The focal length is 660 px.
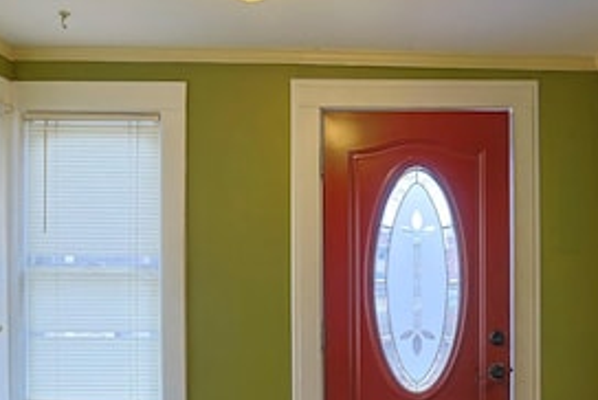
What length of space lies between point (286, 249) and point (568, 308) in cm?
128

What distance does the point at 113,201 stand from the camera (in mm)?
2997

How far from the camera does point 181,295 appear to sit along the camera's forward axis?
2.91 metres

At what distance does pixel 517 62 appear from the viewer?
2909 millimetres

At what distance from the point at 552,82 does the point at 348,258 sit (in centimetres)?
121

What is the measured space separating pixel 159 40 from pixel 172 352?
1334 millimetres

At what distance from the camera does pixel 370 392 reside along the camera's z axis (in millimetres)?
2870

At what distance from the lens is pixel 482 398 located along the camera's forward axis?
2812 mm

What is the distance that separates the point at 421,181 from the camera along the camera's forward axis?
295 cm

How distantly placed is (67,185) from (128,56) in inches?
24.7

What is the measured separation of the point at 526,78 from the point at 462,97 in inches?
12.0

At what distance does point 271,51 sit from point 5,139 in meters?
1.20

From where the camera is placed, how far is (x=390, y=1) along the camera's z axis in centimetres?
239

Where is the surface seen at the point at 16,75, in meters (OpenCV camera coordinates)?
(-1.21, -0.53, 3.07)

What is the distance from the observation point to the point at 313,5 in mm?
2475

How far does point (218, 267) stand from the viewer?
2.94 metres

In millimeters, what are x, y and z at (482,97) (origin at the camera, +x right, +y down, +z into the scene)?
(828, -451, 2908)

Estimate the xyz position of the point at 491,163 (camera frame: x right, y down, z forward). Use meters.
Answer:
(0.88, -0.16, 2.92)
